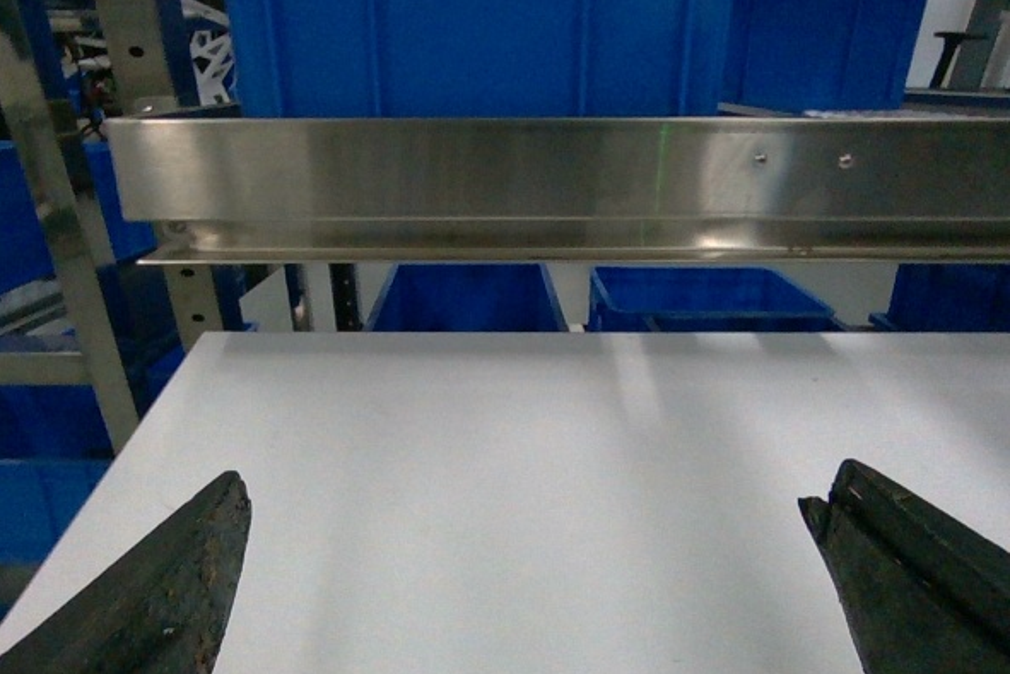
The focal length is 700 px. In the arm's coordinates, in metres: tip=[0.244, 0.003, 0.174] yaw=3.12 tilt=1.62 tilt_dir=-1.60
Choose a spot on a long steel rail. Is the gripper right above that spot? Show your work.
Long steel rail: at (566, 185)
Where the gripper would land: below the picture
Gap right in the picture ≈ 0.053 m
Gap up in the picture ≈ 0.384 m
Picture right, in the arm's axes = (cos(yaw), sin(yaw)) = (cos(3.12), sin(3.12)) = (-1.000, 0.022)
Picture up, in the arm's axes = (-sin(yaw), cos(yaw)) = (-0.022, -1.000)
Move = gap right × picture right + gap up × picture up = 0.053 × (-1.000, 0.022) + 0.384 × (-0.022, -1.000) = (-0.061, -0.383) m
New position = tip + move = (0.244, 0.003) + (-0.061, -0.383) = (0.183, -0.380) m
Distance to move = √((-0.061)² + (-0.383)²) = 0.388 m
Lined up (within 0.02 m)? 0.388 ≥ 0.02, so no
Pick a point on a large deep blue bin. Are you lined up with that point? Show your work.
Large deep blue bin: at (463, 17)
Where the gripper would land: below the picture
Gap right in the picture ≈ -0.015 m
Gap up in the picture ≈ 0.409 m
Picture right, in the arm's axes = (cos(yaw), sin(yaw)) = (cos(3.12), sin(3.12)) = (-1.000, 0.022)
Picture up, in the arm's axes = (-sin(yaw), cos(yaw)) = (-0.022, -1.000)
Move = gap right × picture right + gap up × picture up = -0.015 × (-1.000, 0.022) + 0.409 × (-0.022, -1.000) = (0.006, -0.409) m
New position = tip + move = (0.244, 0.003) + (0.006, -0.409) = (0.250, -0.406) m
Distance to move = √(0.006² + (-0.409)²) = 0.409 m
Lined up (within 0.02 m)? 0.409 ≥ 0.02, so no
